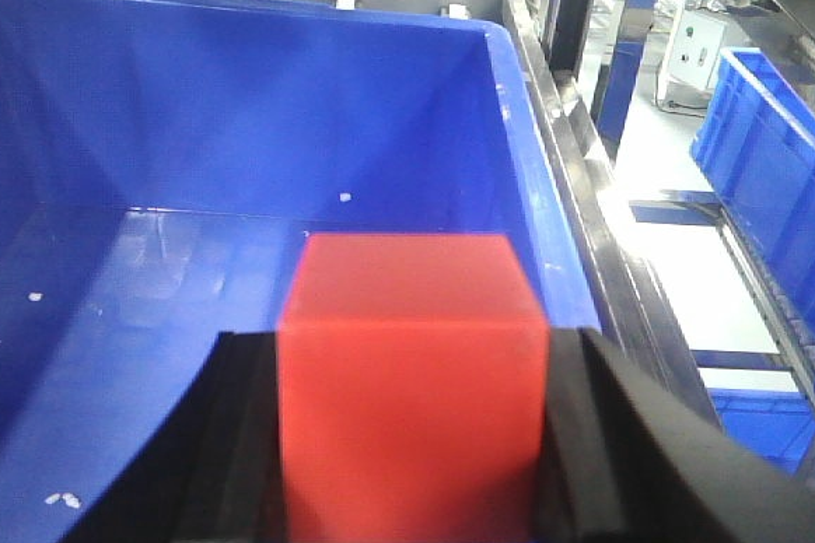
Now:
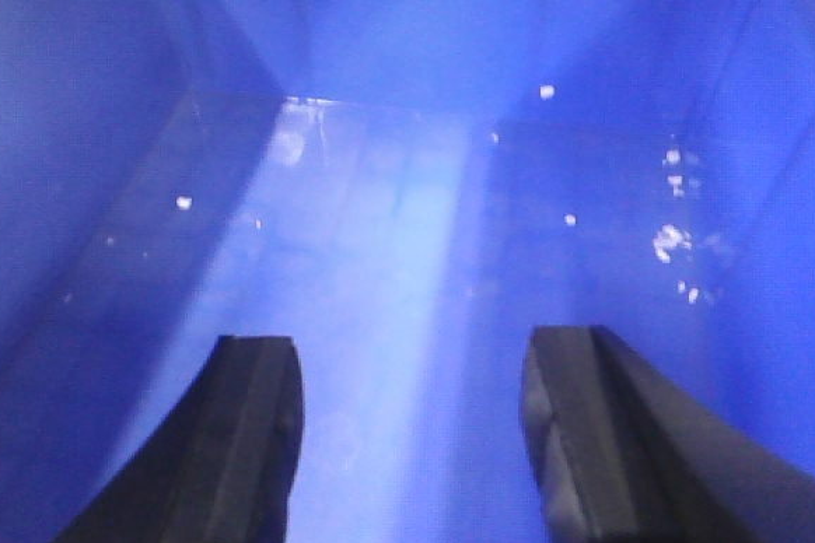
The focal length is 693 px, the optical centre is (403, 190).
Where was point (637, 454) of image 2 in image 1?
on the gripper
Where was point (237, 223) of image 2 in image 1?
[83, 312]
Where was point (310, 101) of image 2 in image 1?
[150, 210]
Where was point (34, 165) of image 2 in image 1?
out of view
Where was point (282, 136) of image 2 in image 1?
[125, 239]
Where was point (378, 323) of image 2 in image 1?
hidden
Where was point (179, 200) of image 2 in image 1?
[31, 296]
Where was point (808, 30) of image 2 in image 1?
[489, 153]
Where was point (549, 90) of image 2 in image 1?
[347, 195]
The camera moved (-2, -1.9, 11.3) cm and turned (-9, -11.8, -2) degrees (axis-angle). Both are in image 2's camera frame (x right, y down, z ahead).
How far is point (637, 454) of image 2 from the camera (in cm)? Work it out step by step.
Same point in image 1: it moves with the camera, so can't triangulate
Depth by eye: about 8.9 cm
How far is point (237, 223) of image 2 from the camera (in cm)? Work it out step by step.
Same point in image 1: (83, 312)
Lens distortion: small
Corrected for the turn = (83, 312) rotated by (9, 11.8, 2) degrees = (245, 189)
Disparity in y = 189 - 223 = -34 px
Pixels from centre = 189 - 190 = -1 px
Depth = (focal length * move down - pixels from centre * move ahead) / disparity = (693 * (-1.9) - (-1) * 11.3) / (-34) = (-1316.7 - (-11.3)) / (-34) = -1305.4 / (-34) = 38.4 cm
